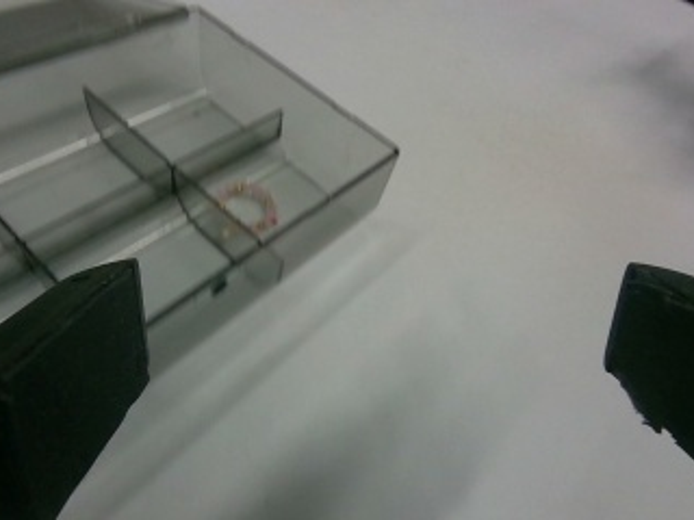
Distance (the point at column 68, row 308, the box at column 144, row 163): 147 mm.
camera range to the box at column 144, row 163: 196 mm.
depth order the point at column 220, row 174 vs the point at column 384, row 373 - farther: The point at column 220, row 174.
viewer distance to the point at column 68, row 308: 65 mm.
